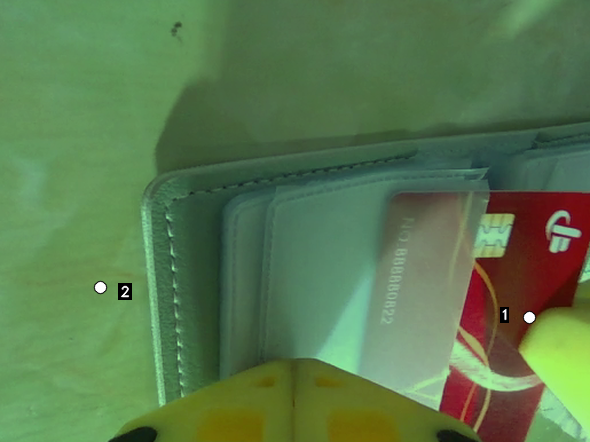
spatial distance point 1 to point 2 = 0.10 m.
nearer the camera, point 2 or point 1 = Point 2.
